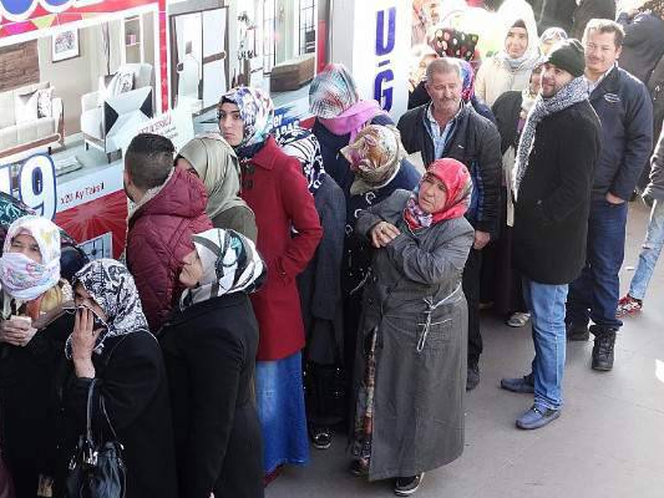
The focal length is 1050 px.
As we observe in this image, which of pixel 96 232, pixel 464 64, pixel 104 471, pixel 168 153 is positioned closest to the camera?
pixel 104 471

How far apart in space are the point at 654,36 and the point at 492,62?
2.65 m

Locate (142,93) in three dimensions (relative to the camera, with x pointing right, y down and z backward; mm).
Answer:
(-828, -679, -4633)

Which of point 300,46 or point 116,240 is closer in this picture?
point 116,240

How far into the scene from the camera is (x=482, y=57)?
23.4 ft

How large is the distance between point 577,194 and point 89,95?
2162mm

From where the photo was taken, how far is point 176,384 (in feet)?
10.5

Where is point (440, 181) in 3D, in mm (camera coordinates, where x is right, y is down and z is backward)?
(423, -265, -4084)

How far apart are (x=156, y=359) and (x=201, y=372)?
161 mm

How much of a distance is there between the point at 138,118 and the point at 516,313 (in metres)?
2.74

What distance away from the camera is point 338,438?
4.97 metres

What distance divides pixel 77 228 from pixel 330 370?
129 centimetres

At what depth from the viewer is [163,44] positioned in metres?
4.68

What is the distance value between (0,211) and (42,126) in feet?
1.95

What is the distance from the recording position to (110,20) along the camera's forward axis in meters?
4.35

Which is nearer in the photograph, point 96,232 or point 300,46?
point 96,232

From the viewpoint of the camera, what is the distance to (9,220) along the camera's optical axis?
367cm

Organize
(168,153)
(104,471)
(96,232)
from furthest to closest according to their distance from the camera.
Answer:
1. (96,232)
2. (168,153)
3. (104,471)

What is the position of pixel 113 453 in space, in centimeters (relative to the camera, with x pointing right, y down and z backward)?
(-64, 60, -312)

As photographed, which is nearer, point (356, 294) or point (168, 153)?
point (168, 153)

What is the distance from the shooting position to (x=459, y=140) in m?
5.00

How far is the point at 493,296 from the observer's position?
6.19 m

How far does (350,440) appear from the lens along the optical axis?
180 inches
